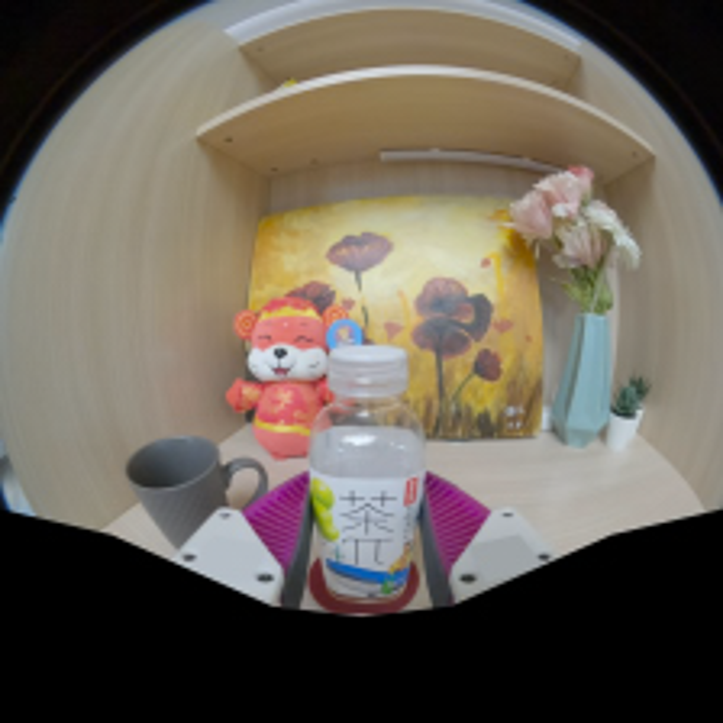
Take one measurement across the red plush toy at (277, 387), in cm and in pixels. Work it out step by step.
True span: about 21.1 cm
Opposite edges: (266, 448), (295, 299)
Span in the image = sqrt((295 - 266)^2 + (448 - 299)^2) = 152 px
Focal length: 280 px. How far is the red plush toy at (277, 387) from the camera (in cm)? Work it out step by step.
Depth = focal length * true span / span in the image = 280 * 21.1 / 152 = 38.9 cm
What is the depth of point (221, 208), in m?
0.373
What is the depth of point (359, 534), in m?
0.110
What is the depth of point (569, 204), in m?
0.228
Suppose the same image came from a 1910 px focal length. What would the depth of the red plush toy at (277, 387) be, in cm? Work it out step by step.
Depth = focal length * true span / span in the image = 1910 * 21.1 / 152 = 265.1 cm
